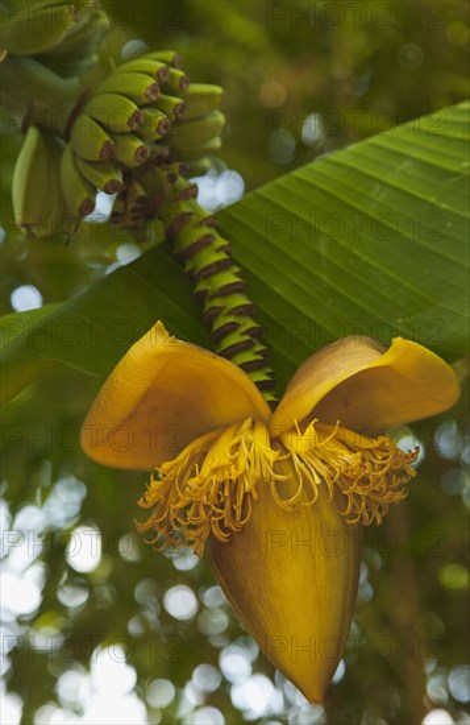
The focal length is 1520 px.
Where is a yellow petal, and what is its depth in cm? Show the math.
Location: (294, 585)
Opposite edges: (267, 485), (317, 701)
Size in pixels = sqrt((317 - 267)^2 + (701 - 485)^2) = 222 px
Real size ≈ 14.0 cm
Distance from the camera = focal length * real size / size in pixels = 1520 * 14.0 / 222 = 95.9 cm
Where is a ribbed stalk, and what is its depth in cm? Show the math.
Location: (213, 280)
Opposite edges: (163, 169), (269, 401)
Size in pixels = sqrt((269 - 163)^2 + (401 - 169)^2) = 255 px
Real size ≈ 18.7 cm
Distance from the camera = focal length * real size / size in pixels = 1520 * 18.7 / 255 = 111.5 cm
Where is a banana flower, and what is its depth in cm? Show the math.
Location: (271, 475)
Opposite edges: (142, 338), (356, 593)
Size in pixels = sqrt((356 - 142)^2 + (593 - 338)^2) = 333 px
Real size ≈ 21.6 cm
Distance from the camera = focal length * real size / size in pixels = 1520 * 21.6 / 333 = 98.6 cm
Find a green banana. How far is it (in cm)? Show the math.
Location: (38, 186)
Opposite edges: (36, 127), (38, 236)
Size in pixels = sqrt((38 - 36)^2 + (236 - 127)^2) = 109 px
Real size ≈ 8.5 cm
Distance from the camera = focal length * real size / size in pixels = 1520 * 8.5 / 109 = 118.5 cm
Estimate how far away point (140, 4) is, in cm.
157.8
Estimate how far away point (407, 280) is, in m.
1.11
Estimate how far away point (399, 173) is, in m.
1.19
